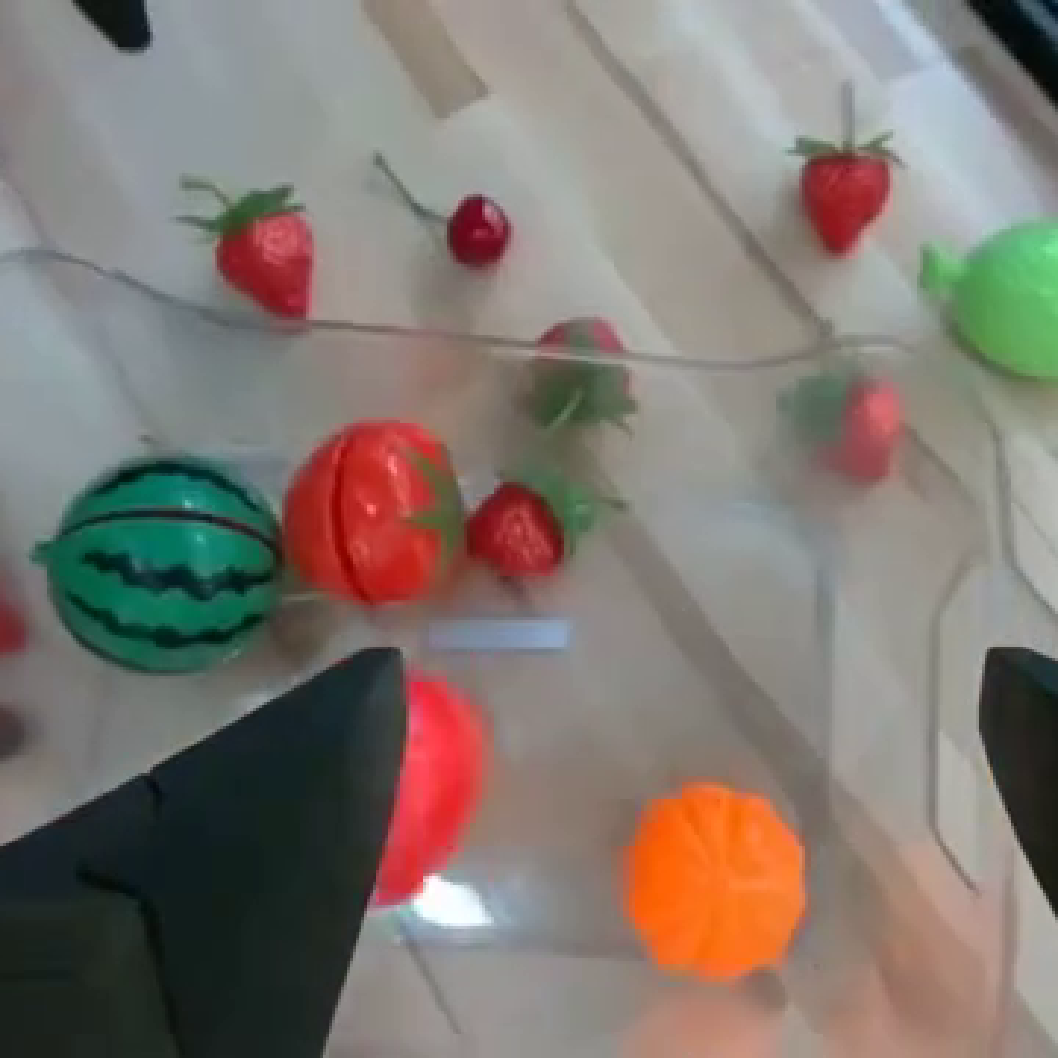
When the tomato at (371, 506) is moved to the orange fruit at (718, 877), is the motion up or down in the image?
down
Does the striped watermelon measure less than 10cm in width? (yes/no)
yes
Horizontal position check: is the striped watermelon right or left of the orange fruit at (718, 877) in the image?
left
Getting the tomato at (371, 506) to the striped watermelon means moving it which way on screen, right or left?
left
